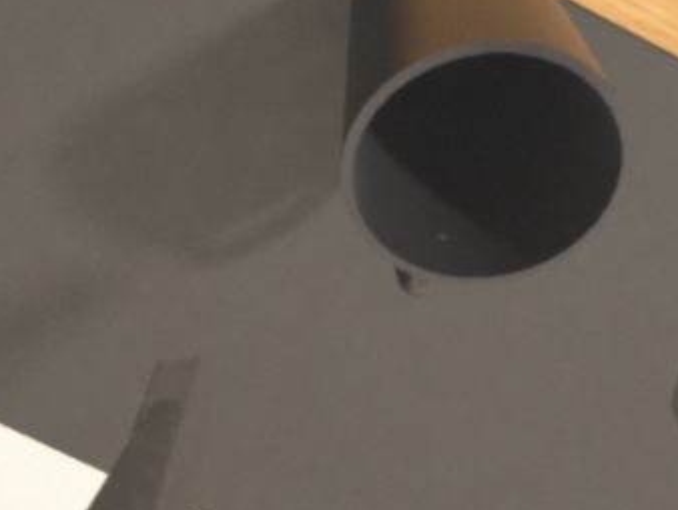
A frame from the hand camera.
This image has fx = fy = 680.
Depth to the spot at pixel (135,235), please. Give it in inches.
Around 13.3 inches
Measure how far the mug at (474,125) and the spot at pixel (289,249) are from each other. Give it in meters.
Around 0.121 meters
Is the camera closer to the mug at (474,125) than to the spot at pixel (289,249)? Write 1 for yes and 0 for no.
1
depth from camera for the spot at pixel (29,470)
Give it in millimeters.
Around 1697 millimeters
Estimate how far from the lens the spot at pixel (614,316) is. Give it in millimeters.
Around 365 millimeters
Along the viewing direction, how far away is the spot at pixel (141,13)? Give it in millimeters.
Around 265 millimeters
